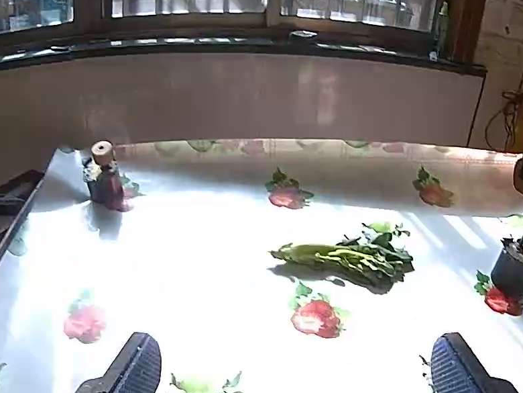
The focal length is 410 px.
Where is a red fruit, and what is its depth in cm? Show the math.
Location: (315, 318)
Opposite edges: (294, 312), (339, 322)
Size in the image = √((339 - 294)² + (322 - 312)²) = 46 px
Real size ≈ 5.2 cm
Depth = focal length · real size / size in the image = 410 · 5.2 / 46 = 46.3 cm
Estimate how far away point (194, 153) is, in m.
0.675
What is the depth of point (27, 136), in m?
1.143
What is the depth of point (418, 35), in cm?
130.5
